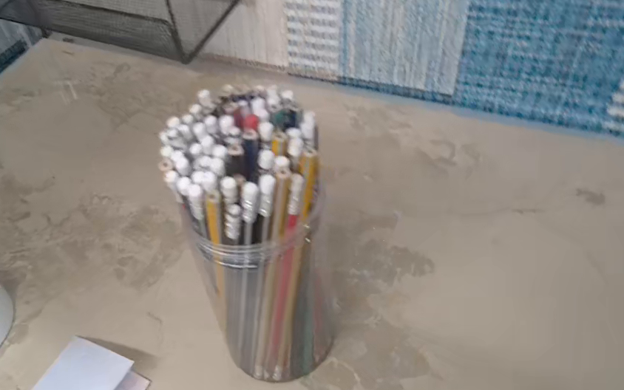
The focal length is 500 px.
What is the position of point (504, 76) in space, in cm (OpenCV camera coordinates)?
(18.7, -10.8, 54.5)

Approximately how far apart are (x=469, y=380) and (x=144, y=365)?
0.239 metres

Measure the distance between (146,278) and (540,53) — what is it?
416 millimetres

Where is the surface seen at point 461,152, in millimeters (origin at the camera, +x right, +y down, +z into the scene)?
(136, -35, 504)

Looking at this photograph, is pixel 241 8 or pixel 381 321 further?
pixel 241 8

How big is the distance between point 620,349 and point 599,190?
143 mm

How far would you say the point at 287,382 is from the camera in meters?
0.358

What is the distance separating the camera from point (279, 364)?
0.342 m

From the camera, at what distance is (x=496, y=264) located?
1.376 feet

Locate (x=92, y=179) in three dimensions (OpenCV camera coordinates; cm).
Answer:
(-23.8, -1.5, 51.4)

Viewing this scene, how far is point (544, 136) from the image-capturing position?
0.513 metres

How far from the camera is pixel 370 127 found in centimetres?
53.7

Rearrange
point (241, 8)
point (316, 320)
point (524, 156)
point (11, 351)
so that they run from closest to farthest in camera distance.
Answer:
1. point (316, 320)
2. point (11, 351)
3. point (524, 156)
4. point (241, 8)

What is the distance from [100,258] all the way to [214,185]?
0.883 ft

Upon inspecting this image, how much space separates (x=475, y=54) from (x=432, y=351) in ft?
0.988

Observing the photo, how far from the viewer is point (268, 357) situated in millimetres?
335

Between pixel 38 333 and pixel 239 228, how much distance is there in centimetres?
26.5

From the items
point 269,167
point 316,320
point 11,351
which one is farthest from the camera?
point 11,351

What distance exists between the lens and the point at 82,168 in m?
0.527

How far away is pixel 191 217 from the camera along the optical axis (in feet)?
0.841

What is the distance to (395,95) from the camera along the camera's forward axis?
591 millimetres

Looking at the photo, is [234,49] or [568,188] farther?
[234,49]
